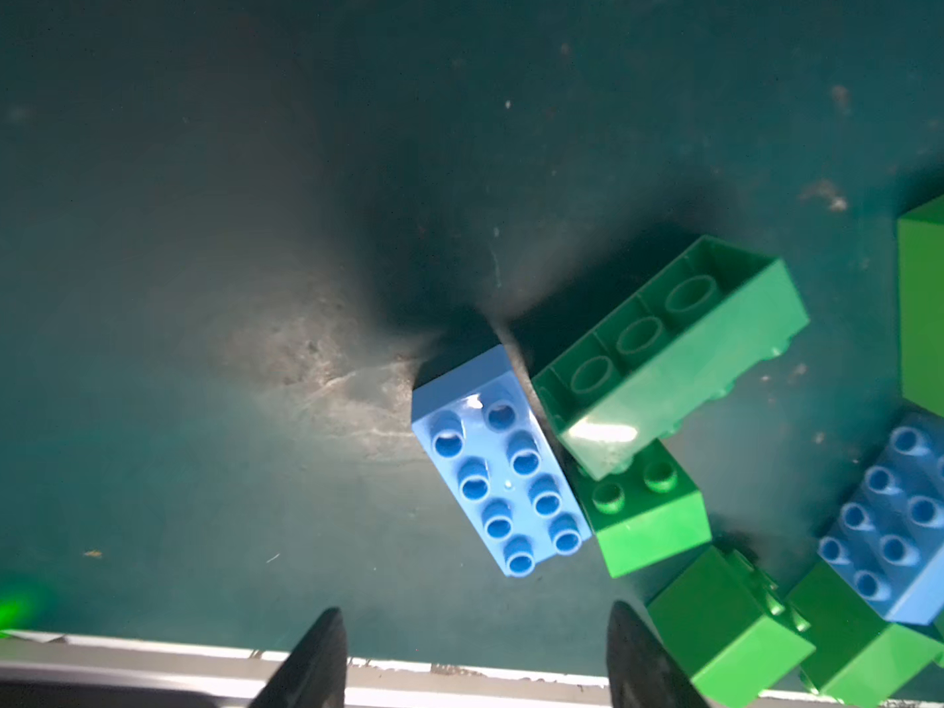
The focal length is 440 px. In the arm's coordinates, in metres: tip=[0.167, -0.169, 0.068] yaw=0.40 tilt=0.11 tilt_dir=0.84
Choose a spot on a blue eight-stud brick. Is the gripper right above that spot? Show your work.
Blue eight-stud brick: pixel (501, 462)
Going straight down, the gripper lands at: (455, 496)
Error right in the picture ~ 0.014 m
Error up in the picture ~ 0.007 m
Picture right, in the arm's axes = (cos(yaw), sin(yaw)) = (cos(0.40), sin(0.40)) = (0.921, 0.389)
Picture up, in the arm's axes = (-sin(yaw), cos(yaw)) = (-0.389, 0.921)
Move = error right * picture right + error up * picture up = 0.014 * (0.921, 0.389) + 0.007 * (-0.389, 0.921) = (0.010, 0.012) m
New position = tip + move = (0.167, -0.169) + (0.010, 0.012) = (0.177, -0.157) m
Length of the move = sqrt(0.010**2 + 0.012**2) = 0.016 m
Lined up (within 0.02 m)? 0.016 < 0.02, so yes
